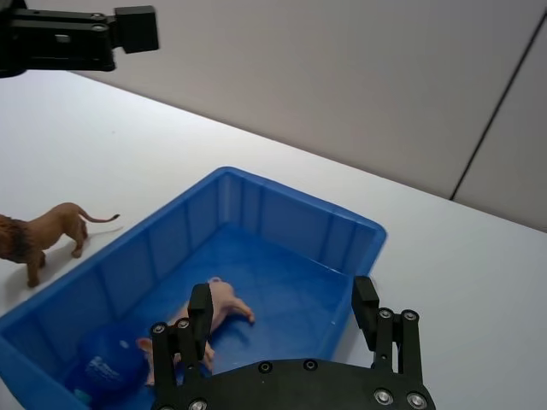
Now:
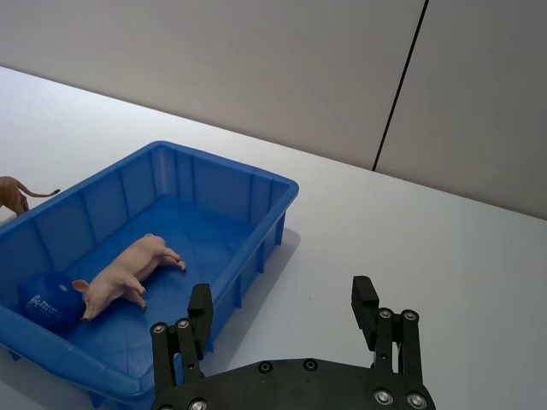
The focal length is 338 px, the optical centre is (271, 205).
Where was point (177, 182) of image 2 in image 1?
[242, 211]
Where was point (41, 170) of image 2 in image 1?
[100, 187]
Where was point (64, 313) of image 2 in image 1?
[125, 376]
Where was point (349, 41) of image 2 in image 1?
[442, 55]
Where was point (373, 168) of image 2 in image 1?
[451, 197]
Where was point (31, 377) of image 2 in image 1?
out of view
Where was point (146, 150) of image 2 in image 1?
[213, 178]
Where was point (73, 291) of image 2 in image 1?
[136, 349]
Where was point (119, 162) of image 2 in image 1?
[185, 193]
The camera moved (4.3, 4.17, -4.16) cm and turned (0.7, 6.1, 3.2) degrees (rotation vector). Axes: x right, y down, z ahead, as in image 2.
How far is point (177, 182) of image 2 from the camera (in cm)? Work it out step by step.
Same point in image 1: (242, 211)
Lens distortion: small
Corrected for the turn = (242, 211) rotated by (-0.7, -6.1, -3.2) degrees = (206, 218)
Shift in y = 218 - 182 = 36 px
Pixels from centre = 218 - 205 = 13 px
Depth = (focal length * move down - pixels from centre * move ahead) / shift = (338 * 4.17 - 13 * (-4.16)) / 36 = (1409.46 - (-54.08)) / 36 = 1463.54 / 36 = 40.7 cm
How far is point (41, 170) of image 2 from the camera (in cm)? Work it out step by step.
Same point in image 1: (100, 187)
Lens distortion: small
Corrected for the turn = (100, 187) rotated by (-0.7, -6.1, -3.2) degrees = (51, 201)
Shift in y = 201 - 170 = 31 px
Pixels from centre = 201 - 205 = -4 px
Depth = (focal length * move down - pixels from centre * move ahead) / shift = (338 * 4.17 - (-4) * (-4.16)) / 31 = (1409.46 - 16.64) / 31 = 1392.82 / 31 = 44.9 cm
